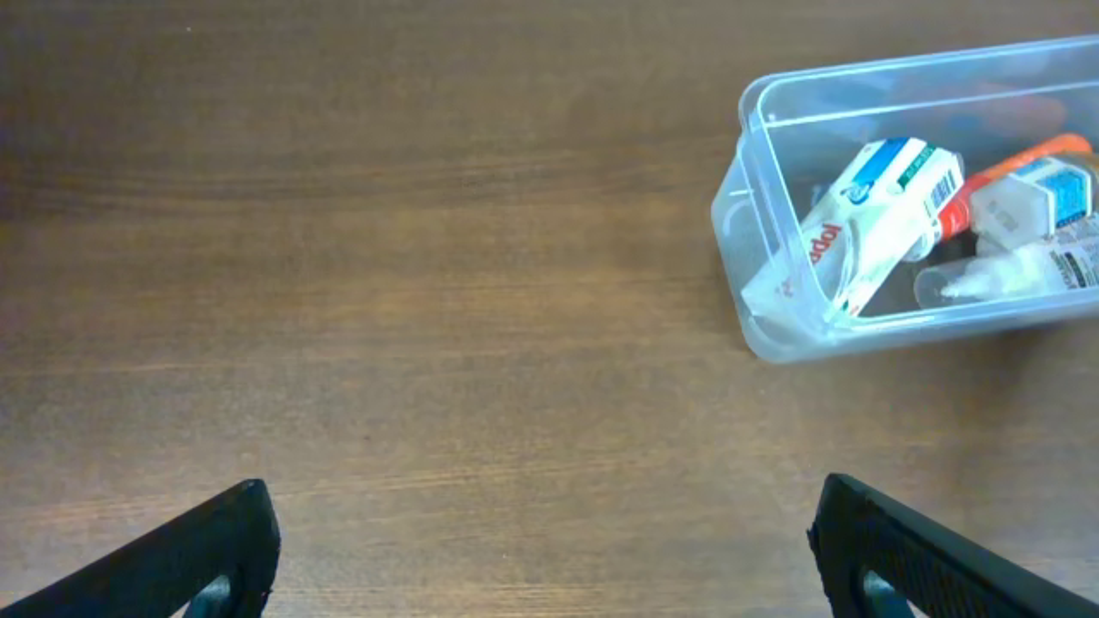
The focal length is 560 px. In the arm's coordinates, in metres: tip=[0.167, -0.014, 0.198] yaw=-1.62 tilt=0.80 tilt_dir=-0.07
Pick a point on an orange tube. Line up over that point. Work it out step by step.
Orange tube: pixel (1067, 143)
Going straight down, the gripper lands at: (539, 508)
Offset right in the picture: about 0.324 m
Offset up in the picture: about 0.215 m
Picture right, in the arm's axes = (cos(yaw), sin(yaw)) = (cos(-1.62), sin(-1.62)) = (-0.049, -0.999)
Picture up, in the arm's axes = (-sin(yaw), cos(yaw)) = (0.999, -0.049)
Move = offset right * picture right + offset up * picture up = 0.324 * (-0.049, -0.999) + 0.215 * (0.999, -0.049) = (0.199, -0.334) m
Target = tip + move = (0.167, -0.014) + (0.199, -0.334) = (0.366, -0.348) m
Distance to move = sqrt(0.199^2 + (-0.334)^2) = 0.389 m
Lined up before the move (within 0.02 m)? 0.389 >= 0.02, so no
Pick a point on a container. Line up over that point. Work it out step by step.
Container: pixel (989, 100)
Going straight down, the gripper lands at: (539, 508)
Offset right in the picture: about 0.246 m
Offset up in the picture: about 0.214 m
Picture right, in the arm's axes = (cos(yaw), sin(yaw)) = (cos(-1.62), sin(-1.62)) = (-0.049, -0.999)
Picture up, in the arm's axes = (-sin(yaw), cos(yaw)) = (0.999, -0.049)
Move = offset right * picture right + offset up * picture up = 0.246 * (-0.049, -0.999) + 0.214 * (0.999, -0.049) = (0.202, -0.256) m
Target = tip + move = (0.167, -0.014) + (0.202, -0.256) = (0.369, -0.270) m
Distance to move = sqrt(0.202^2 + (-0.256)^2) = 0.326 m
Lined up before the move (within 0.02 m)? 0.326 >= 0.02, so no
